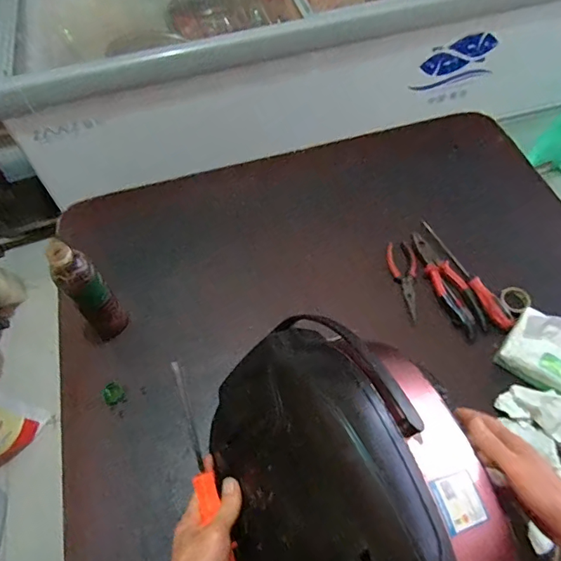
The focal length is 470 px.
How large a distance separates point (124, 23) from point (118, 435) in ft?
5.411

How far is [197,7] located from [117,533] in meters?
1.819

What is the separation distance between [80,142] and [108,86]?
16.9 centimetres

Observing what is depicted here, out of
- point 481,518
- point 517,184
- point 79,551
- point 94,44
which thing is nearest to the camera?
point 481,518

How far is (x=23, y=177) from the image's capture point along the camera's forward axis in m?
1.683

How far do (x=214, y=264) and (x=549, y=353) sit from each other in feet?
1.993

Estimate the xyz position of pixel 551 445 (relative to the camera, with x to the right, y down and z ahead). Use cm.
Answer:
(38.0, 23.1, 66.2)

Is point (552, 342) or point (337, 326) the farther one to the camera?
point (552, 342)

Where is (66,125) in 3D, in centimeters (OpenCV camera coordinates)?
(-56.3, -40.9, 124.2)

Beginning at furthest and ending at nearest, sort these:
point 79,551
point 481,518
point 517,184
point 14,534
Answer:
1. point 14,534
2. point 517,184
3. point 79,551
4. point 481,518

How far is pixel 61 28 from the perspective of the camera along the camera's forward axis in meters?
1.755

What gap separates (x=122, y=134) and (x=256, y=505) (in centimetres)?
114.5

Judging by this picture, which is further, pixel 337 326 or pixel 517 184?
pixel 517 184

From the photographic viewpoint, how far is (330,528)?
1.350 ft

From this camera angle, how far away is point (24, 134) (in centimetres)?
121.6

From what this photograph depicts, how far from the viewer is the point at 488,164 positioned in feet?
2.940

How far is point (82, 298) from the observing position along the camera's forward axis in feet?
2.431

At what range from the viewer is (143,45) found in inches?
58.17

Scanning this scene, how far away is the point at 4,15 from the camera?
1.312 metres

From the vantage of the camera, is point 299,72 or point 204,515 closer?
point 204,515

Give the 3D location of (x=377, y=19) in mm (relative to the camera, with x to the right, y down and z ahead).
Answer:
(284, -765, 1384)

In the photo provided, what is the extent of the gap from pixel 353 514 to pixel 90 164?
124.4 cm

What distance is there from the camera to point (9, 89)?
3.734 feet
